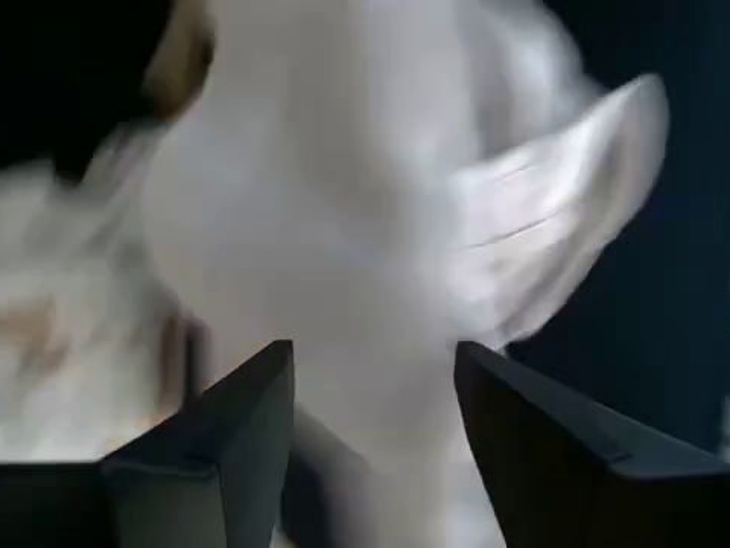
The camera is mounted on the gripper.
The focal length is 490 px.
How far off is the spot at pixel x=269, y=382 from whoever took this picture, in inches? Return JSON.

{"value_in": 3.1}

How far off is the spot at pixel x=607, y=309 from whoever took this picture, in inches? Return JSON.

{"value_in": 12.3}

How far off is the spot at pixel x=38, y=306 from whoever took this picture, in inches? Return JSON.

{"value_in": 11.5}

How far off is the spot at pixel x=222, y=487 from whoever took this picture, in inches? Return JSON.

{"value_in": 2.2}

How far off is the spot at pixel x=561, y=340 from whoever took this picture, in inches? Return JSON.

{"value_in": 12.6}

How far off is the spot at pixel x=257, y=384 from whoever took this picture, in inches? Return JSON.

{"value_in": 3.1}

